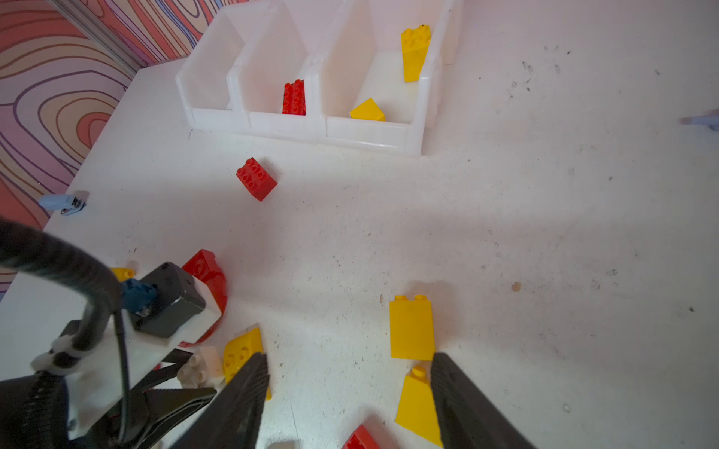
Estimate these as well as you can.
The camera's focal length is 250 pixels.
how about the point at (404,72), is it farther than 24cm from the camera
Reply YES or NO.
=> YES
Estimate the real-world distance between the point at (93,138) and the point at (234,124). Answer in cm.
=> Estimated: 52.6cm.
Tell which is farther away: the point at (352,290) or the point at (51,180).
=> The point at (51,180), I'd say.
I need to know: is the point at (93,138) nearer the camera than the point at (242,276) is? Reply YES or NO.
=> NO
